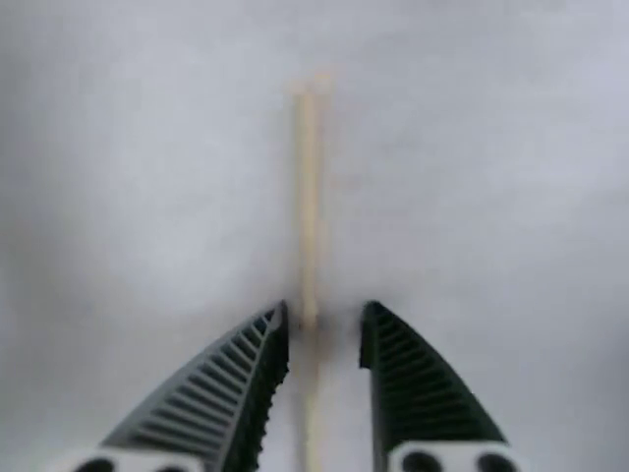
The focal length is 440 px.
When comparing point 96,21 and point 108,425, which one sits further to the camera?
point 108,425

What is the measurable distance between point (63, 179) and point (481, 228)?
4.45 inches

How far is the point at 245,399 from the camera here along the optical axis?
0.093m

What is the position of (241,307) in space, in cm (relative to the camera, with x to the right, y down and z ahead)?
(-2.3, 2.1, 13.5)

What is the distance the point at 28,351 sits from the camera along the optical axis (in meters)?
0.143

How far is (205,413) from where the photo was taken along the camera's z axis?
88 mm

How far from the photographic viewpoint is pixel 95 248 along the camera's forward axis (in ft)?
0.415

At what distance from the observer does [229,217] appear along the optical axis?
0.122 meters

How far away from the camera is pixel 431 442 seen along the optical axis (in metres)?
0.080

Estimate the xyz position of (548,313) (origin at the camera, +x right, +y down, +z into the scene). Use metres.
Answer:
(0.070, 0.023, 0.135)

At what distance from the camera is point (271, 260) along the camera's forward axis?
128 mm

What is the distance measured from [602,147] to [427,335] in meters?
0.071

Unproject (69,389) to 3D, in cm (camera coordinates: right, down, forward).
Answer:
(-8.3, 5.1, 15.0)

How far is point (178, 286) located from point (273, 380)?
0.137ft

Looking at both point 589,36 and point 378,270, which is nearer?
point 589,36

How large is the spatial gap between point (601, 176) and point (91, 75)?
5.15 inches

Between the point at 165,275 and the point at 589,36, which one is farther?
the point at 165,275

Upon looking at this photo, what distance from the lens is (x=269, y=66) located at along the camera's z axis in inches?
4.11

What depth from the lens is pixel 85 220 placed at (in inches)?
4.83

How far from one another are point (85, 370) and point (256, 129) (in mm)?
99

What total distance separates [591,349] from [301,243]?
9.8cm
